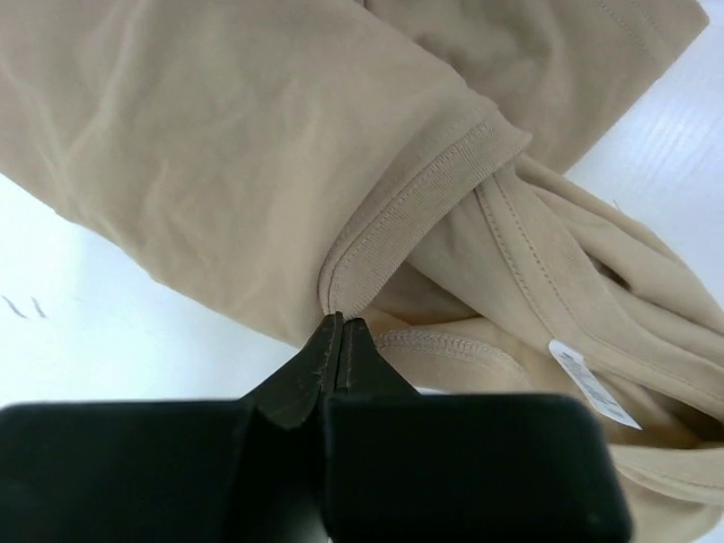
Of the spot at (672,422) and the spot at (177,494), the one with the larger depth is the spot at (672,422).
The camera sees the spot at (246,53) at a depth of sixteen centimetres.
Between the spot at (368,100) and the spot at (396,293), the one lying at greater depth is the spot at (396,293).
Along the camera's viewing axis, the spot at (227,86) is sixteen centimetres out.
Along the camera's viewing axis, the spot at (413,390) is eight centimetres out.
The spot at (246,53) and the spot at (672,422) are twenty-four centimetres apart.
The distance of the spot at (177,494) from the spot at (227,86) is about sixteen centimetres.
